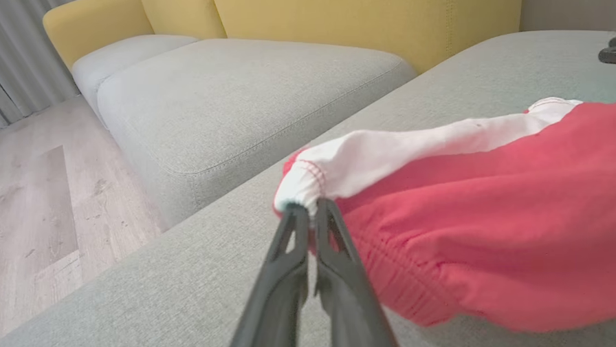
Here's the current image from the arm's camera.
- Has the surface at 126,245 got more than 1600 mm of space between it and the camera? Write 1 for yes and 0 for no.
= 0
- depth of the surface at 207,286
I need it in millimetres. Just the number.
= 251
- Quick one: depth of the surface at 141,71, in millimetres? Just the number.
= 1122
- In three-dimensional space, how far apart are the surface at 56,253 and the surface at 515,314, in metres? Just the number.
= 1.265
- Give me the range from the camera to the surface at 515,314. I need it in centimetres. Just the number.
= 11.6
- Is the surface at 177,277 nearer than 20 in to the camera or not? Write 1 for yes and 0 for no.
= 1
